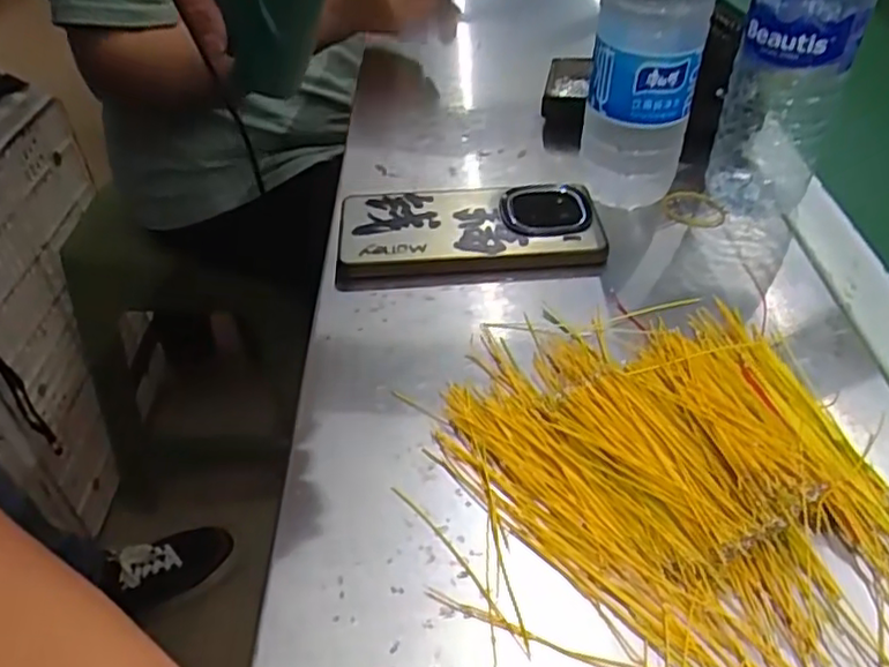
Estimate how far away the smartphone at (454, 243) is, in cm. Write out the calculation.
Opposite edges: (337, 245), (603, 226)
True size parallel to the image plane ~ 16.4 cm
Size in pixels = sqrt((603 - 337)**2 + (245 - 226)**2) = 267 px
Focal length ~ 720 px
Depth = focal length * true size / size in pixels = 720 * 16.4 / 267 = 44.2 cm
